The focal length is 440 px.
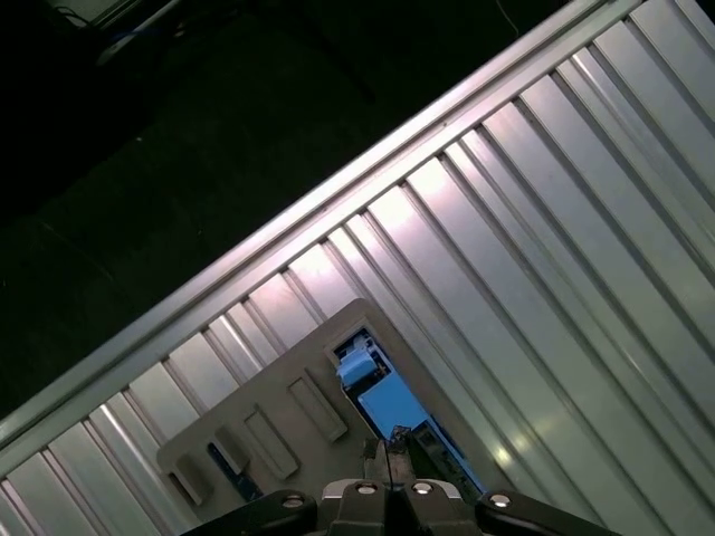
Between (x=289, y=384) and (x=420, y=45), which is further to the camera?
(x=420, y=45)

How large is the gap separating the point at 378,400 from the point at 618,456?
266 millimetres

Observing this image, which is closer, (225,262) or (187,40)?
(225,262)

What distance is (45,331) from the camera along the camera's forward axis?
1.118 metres

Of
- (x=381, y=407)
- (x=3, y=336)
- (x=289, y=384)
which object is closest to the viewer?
(x=381, y=407)

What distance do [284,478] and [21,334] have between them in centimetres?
112.7

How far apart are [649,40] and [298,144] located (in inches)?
34.71

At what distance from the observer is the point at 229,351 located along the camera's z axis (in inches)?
13.83

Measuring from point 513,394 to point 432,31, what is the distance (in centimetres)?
109.7

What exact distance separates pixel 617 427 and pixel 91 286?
118.3cm

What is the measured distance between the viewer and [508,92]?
0.363 metres

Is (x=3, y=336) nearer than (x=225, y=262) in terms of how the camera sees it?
No

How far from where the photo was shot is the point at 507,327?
13.98 inches

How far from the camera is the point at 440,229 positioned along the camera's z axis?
35.9 cm

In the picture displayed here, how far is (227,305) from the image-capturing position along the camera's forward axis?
0.353m

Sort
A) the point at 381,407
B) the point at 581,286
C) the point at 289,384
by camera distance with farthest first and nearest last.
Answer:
the point at 581,286
the point at 289,384
the point at 381,407

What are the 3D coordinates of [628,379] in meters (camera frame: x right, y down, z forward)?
(0.218, 0.086, 0.352)

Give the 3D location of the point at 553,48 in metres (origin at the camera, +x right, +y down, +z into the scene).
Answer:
(0.164, -0.188, 0.366)

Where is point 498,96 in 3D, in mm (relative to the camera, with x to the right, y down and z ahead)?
(117, -146, 363)

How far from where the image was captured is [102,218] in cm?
113.1

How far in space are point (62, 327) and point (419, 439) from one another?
3.964 ft

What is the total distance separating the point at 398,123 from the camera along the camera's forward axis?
1.142 m

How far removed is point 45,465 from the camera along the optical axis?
344 mm
